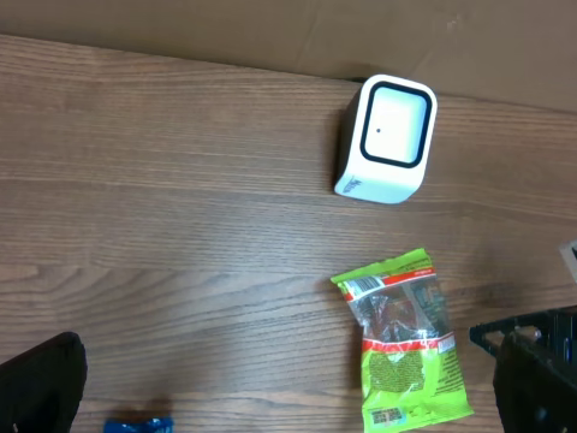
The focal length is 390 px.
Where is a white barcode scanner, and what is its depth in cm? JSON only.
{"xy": [388, 116], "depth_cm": 41.6}
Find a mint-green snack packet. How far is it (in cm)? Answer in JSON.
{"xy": [412, 386], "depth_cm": 38.5}
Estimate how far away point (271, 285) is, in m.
0.424
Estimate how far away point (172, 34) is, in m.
0.435
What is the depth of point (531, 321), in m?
0.318
